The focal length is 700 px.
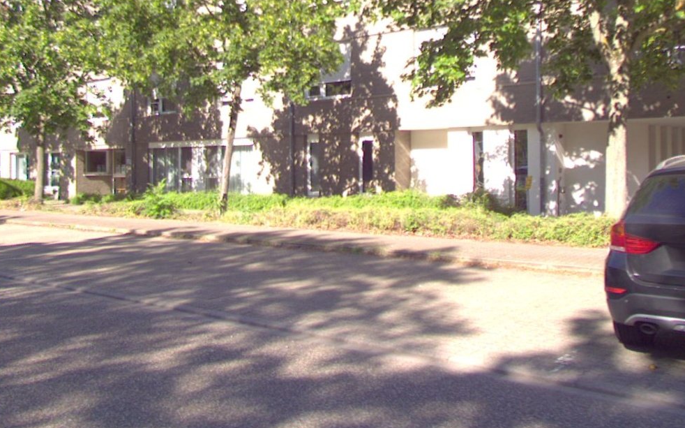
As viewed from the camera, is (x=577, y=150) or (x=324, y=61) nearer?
(x=324, y=61)

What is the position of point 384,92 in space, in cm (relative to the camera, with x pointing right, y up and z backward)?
(127, 356, -2079)

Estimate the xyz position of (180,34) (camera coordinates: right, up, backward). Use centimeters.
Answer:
(-392, 419, -1637)

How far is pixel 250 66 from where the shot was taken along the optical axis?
16796 mm

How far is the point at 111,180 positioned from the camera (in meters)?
33.2

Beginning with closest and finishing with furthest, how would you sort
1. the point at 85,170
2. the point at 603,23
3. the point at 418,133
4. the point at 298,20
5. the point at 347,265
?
the point at 347,265, the point at 603,23, the point at 298,20, the point at 418,133, the point at 85,170

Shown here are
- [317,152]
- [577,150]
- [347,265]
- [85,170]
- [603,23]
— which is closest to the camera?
[347,265]

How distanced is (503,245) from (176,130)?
18246mm

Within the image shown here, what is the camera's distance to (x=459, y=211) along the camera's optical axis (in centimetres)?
1329

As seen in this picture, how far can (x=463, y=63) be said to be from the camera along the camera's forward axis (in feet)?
38.2

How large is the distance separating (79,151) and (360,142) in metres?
16.0

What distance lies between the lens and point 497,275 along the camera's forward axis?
31.1 feet

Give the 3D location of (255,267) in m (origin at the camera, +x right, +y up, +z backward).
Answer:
(-1.33, -0.78, -10.68)

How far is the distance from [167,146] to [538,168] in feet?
50.1

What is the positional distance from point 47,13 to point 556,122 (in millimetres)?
16677

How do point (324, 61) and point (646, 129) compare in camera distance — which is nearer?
point (324, 61)

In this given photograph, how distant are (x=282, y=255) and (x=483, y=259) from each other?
3.37 metres

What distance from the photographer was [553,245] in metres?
11.3

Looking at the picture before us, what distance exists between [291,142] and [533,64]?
8527 mm

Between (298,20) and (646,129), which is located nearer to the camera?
(298,20)

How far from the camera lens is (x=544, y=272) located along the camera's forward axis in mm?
9484

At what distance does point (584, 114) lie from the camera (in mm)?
17135

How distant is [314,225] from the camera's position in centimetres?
1515
